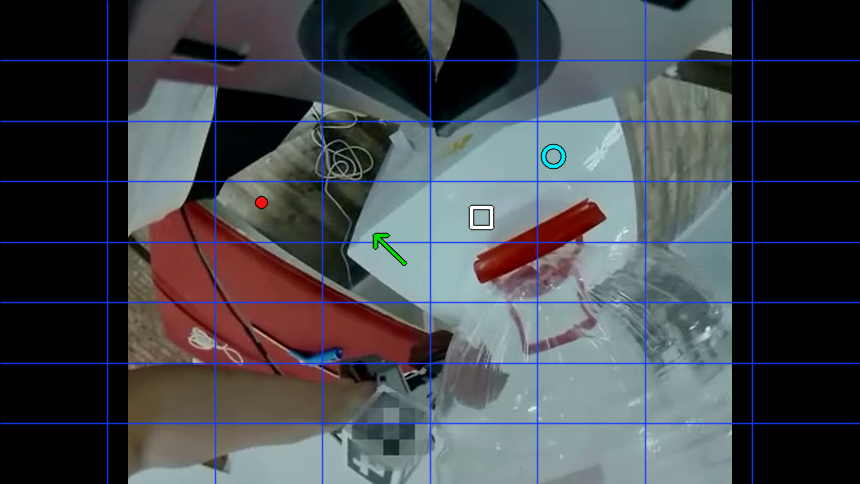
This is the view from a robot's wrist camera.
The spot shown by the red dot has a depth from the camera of 42.7 inches.
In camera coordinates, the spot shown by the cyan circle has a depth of 6.1 inches.
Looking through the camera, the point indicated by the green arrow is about 7.9 inches away.
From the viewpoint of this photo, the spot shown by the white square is 7.4 inches away.
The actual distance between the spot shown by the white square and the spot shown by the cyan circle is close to 3.2 inches.
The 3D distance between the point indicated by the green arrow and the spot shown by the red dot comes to 51.2 inches.
